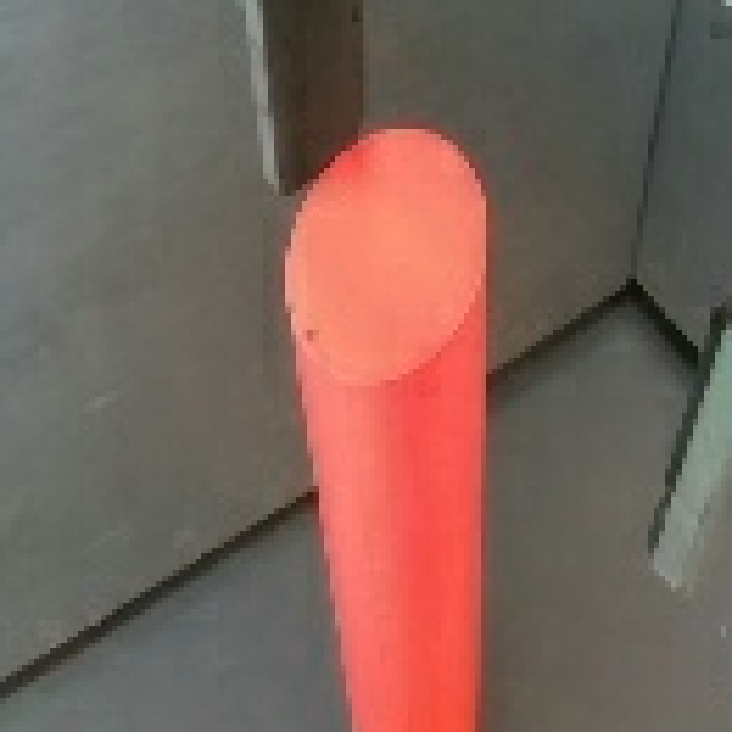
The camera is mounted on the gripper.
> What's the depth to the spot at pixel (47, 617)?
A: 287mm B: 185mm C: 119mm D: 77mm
A
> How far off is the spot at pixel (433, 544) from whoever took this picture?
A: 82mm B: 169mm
B
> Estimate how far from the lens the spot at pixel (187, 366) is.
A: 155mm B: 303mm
B
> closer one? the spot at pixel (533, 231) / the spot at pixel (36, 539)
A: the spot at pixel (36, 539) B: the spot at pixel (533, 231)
A
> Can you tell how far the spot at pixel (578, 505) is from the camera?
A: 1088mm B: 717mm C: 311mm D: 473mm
C
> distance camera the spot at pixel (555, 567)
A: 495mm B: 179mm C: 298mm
C
